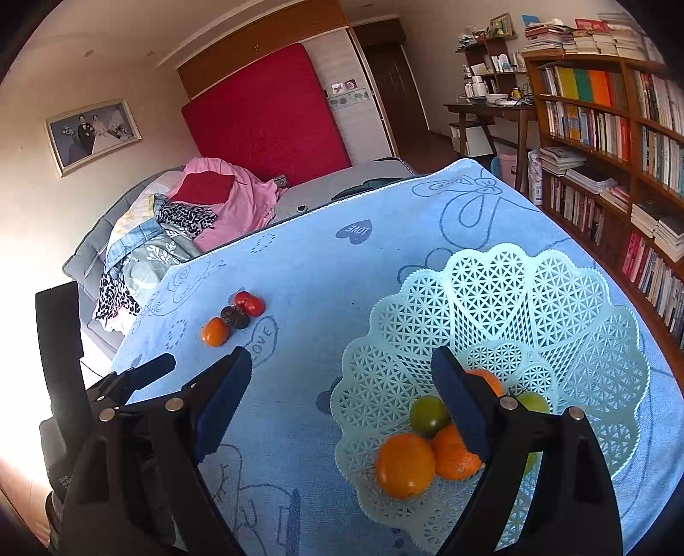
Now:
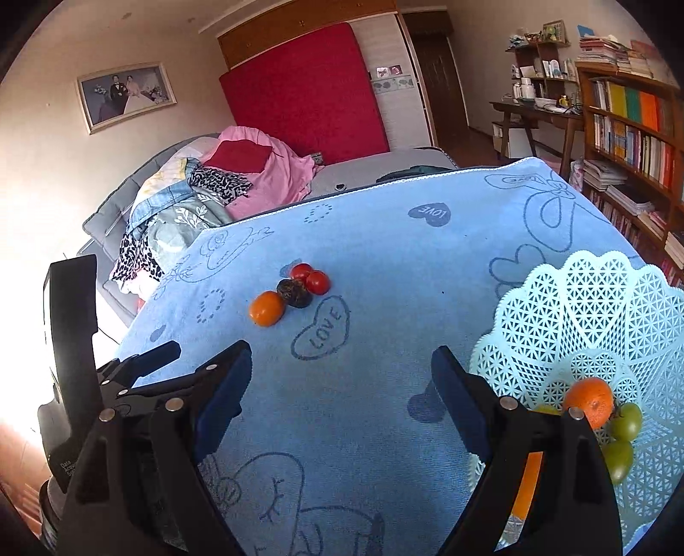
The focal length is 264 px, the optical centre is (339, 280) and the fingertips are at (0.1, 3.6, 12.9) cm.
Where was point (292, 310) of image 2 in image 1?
[235, 331]
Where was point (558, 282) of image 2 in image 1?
[443, 283]
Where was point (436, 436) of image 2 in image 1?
[335, 425]
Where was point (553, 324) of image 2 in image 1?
[444, 321]
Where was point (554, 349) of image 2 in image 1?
[448, 345]
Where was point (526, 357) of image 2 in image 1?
[414, 354]
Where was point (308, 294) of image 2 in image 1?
[247, 317]
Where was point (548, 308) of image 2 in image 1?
[435, 308]
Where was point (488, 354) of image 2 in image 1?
[366, 354]
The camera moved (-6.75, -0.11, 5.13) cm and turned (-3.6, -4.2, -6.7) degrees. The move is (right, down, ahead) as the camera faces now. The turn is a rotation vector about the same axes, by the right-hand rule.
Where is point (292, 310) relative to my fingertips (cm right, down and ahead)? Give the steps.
Match in image 1: (235, 331)
Lens distortion: too large to triangulate
Depth by eye ≈ 29.5 cm
Right of the camera = (x − centre x) × depth / focal length = (292 − 339) × 29.5 / 264 = -5.3 cm
Down from the camera = (y − centre y) × depth / focal length = (310 − 280) × 29.5 / 264 = 3.4 cm
Offset = (right, down, depth) − fingertips = (-5.3, 3.4, 29.5) − (0.1, 3.6, 12.9) = (-5.4, -0.2, 16.6) cm
If I closed now, would that point be between the fingertips? no
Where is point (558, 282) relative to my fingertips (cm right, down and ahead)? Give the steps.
Match in image 1: (443, 283)
Lens distortion: too large to triangulate
Depth by eye ≈ 15.1 cm
Right of the camera ≈ 17.0 cm
Down from the camera ≈ 0.1 cm
Offset = (right, down, depth) − fingertips = (17.0, 0.1, 15.1) − (0.1, 3.6, 12.9) = (16.9, -3.5, 2.2) cm
If I closed now, would that point be between the fingertips? no
